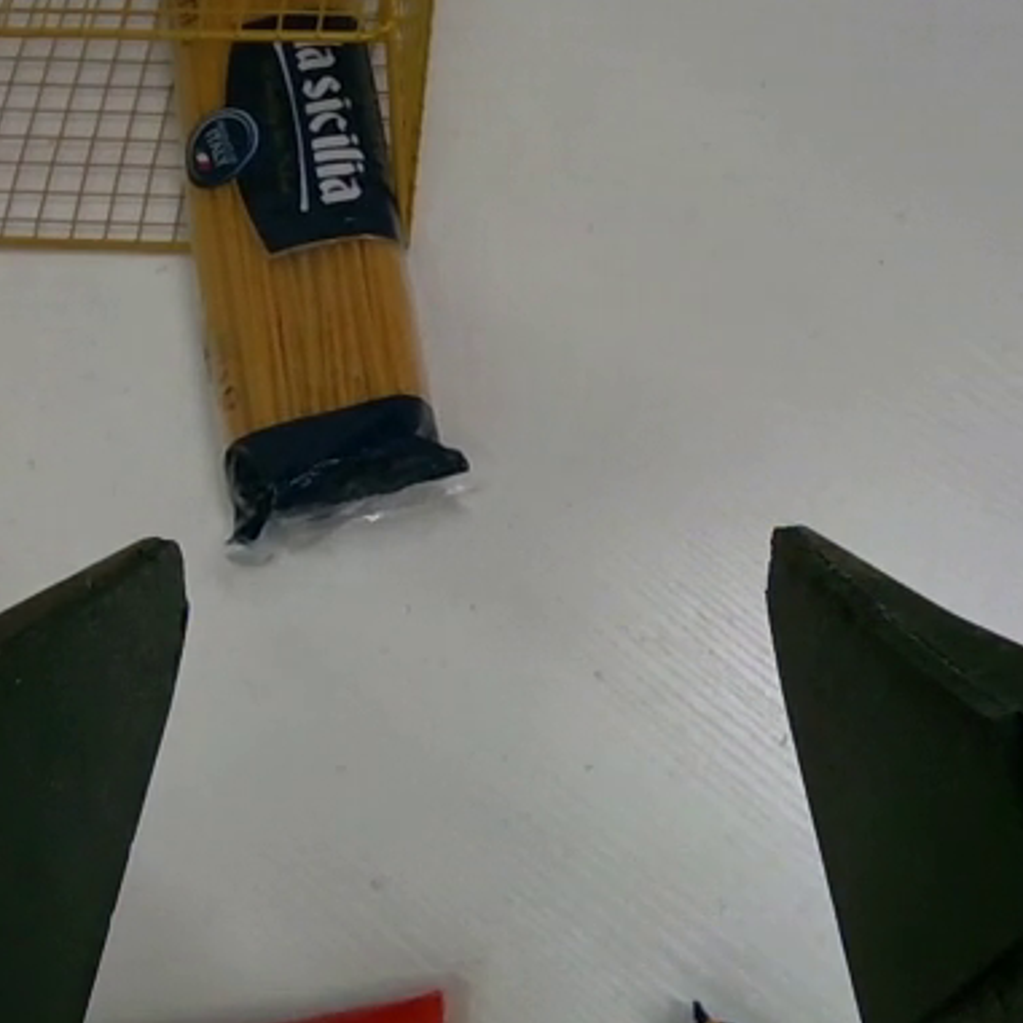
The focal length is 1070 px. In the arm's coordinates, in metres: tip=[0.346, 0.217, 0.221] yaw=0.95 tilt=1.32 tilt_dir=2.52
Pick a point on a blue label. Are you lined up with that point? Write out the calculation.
Blue label: at (224, 140)
Spot straight below the gripper: (506, 752)
Gap right in the picture ~ -0.097 m
Gap up in the picture ~ 0.202 m
Picture right, in the arm's axes = (cos(yaw), sin(yaw)) = (cos(0.95), sin(0.95)) = (0.582, 0.813)
Picture up, in the arm's axes = (-sin(yaw), cos(yaw)) = (-0.813, 0.582)
Move = gap right * picture right + gap up * picture up = -0.097 * (0.582, 0.813) + 0.202 * (-0.813, 0.582) = (-0.221, 0.039) m
Target = tip + move = (0.346, 0.217) + (-0.221, 0.039) = (0.125, 0.256) m
Distance to move = sqrt((-0.221)**2 + 0.039**2) = 0.224 m
Lined up (within 0.02 m)? 0.224 >= 0.02, so no
